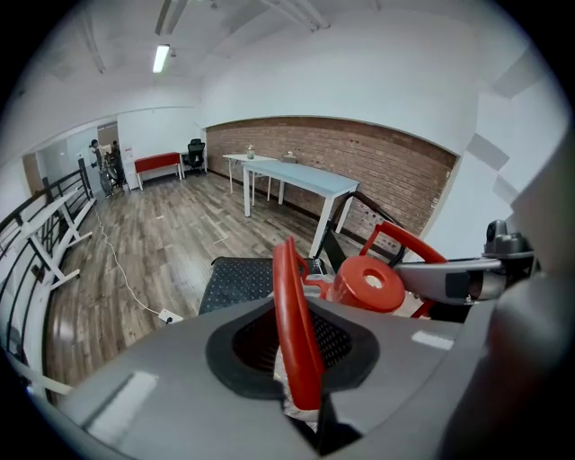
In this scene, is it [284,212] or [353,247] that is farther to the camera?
[284,212]

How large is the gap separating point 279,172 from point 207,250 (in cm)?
105.2

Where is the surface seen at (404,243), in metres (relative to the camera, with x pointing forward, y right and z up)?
(0.119, 0.127, -0.014)

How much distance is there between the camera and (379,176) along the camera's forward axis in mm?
1268

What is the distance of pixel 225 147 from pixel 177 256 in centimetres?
296.6

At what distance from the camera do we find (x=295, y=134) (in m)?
1.713

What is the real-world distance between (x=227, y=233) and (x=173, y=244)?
626 mm

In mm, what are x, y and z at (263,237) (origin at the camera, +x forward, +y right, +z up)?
(1545, -275, -92)

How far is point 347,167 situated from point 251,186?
1949 millimetres

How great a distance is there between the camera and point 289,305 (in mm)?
75

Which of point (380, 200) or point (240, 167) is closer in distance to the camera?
point (380, 200)

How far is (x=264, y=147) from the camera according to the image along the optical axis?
7.069 feet

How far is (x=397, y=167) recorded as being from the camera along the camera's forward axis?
1109mm

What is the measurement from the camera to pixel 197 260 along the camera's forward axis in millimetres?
1121

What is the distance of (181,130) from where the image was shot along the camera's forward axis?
2726mm

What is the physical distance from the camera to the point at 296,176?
1.145 metres

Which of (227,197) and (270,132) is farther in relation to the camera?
(227,197)
